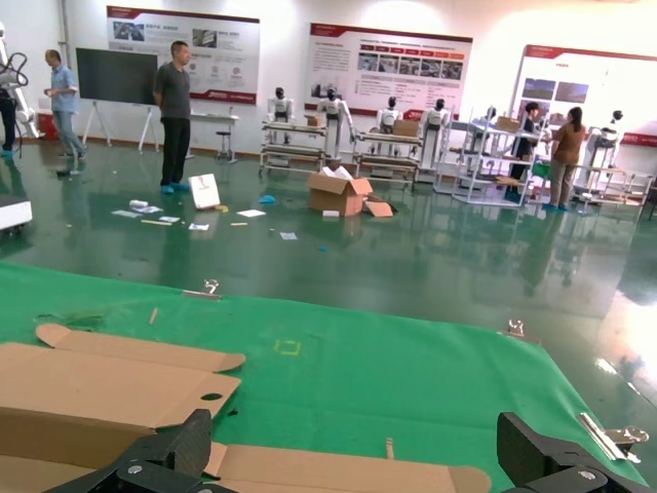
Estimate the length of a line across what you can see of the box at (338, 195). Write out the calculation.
Real size ≈ 55.3 cm
Edge pixels: (310, 192), (363, 198)
Size in the image = sqrt((363 - 310)^2 + (198 - 192)^2) = 53 px
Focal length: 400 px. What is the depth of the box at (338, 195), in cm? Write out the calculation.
Distance = focal length * real size / size in the image = 400 * 55.3 / 53 = 417.4 cm
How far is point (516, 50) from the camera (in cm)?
490.9
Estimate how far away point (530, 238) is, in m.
3.892
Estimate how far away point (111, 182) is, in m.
4.409
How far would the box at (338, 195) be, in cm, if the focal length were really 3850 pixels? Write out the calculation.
Distance = focal length * real size / size in the image = 3850 * 55.3 / 53 = 4017.1 cm
